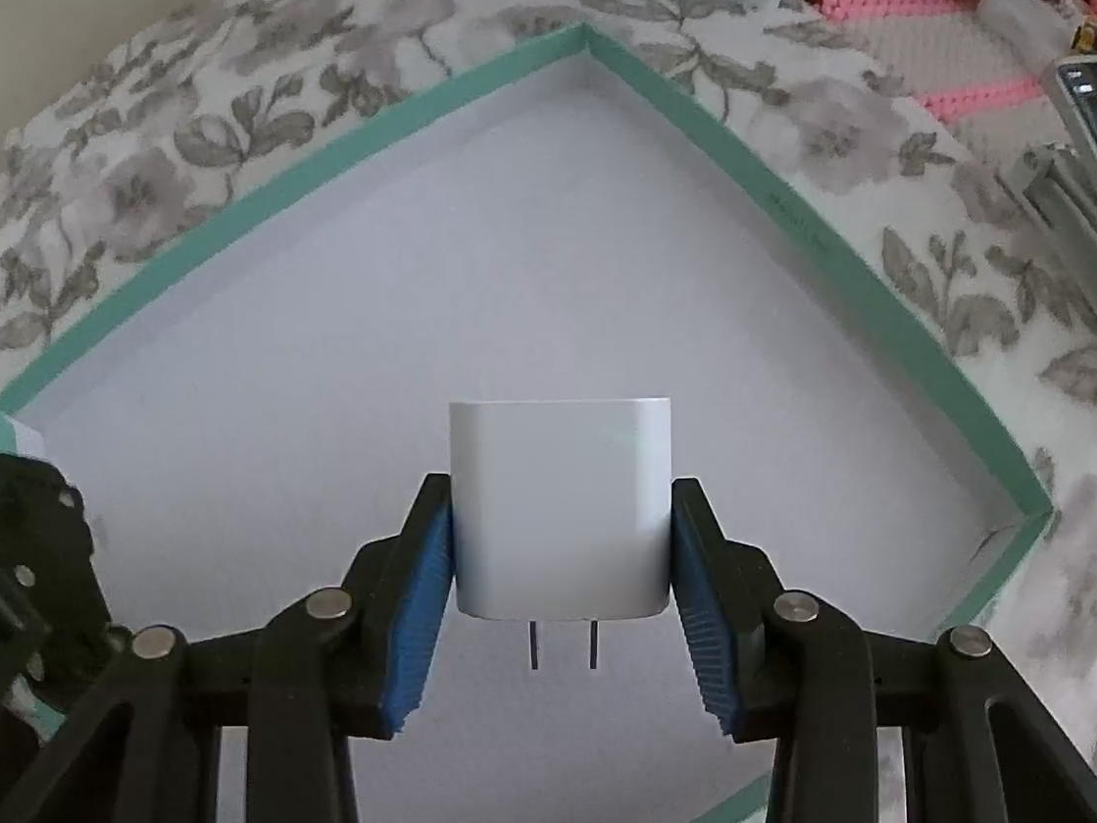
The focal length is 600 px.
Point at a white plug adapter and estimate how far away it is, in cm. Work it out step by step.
Position in the image: (557, 488)
Opposite edges: (454, 513), (670, 508)
Span in the image = sqrt((670 - 454)^2 + (513 - 508)^2) = 216 px
True span ≈ 3.8 cm
Depth = focal length * true span / span in the image = 600 * 3.8 / 216 = 10.6 cm
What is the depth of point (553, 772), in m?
0.129
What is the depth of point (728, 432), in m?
0.166
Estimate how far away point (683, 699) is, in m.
0.135
